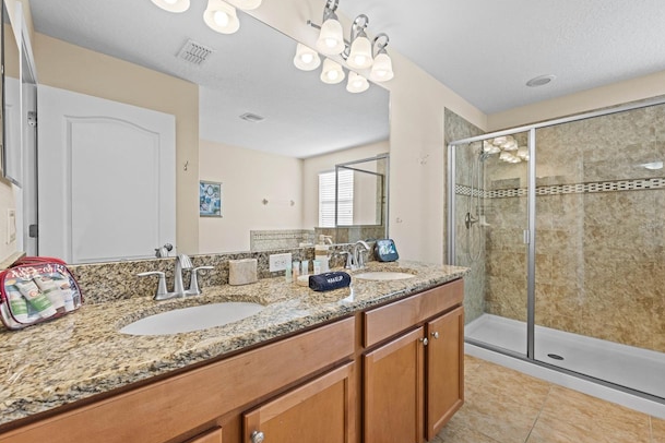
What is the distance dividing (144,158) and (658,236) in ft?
11.6

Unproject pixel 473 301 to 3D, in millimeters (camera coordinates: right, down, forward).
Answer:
(1446, 827, 3072)

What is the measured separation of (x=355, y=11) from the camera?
184cm

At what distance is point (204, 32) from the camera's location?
124 cm

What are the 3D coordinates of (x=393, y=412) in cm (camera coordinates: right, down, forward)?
(24, 77, 119)

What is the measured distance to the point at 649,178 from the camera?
2442mm

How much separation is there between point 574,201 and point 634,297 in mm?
911

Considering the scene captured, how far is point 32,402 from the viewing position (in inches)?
17.4

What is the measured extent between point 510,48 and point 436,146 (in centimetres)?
84

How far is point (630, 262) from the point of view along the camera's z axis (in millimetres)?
2514

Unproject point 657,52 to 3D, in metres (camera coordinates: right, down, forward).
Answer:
(2.32, -1.20, 2.17)

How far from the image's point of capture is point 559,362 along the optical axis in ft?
7.67

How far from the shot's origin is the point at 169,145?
1.17 meters

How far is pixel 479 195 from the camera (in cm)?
319

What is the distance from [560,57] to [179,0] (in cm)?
256

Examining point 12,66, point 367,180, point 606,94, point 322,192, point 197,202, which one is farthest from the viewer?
point 606,94

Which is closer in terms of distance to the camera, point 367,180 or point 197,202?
point 197,202

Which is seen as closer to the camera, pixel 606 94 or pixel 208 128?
pixel 208 128

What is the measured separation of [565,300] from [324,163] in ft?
8.91

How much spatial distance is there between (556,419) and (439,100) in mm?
2462

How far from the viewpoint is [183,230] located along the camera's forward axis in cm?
120

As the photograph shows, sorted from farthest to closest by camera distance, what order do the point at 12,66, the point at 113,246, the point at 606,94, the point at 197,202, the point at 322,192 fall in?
the point at 606,94
the point at 322,192
the point at 197,202
the point at 113,246
the point at 12,66

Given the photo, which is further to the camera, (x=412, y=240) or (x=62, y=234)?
(x=412, y=240)
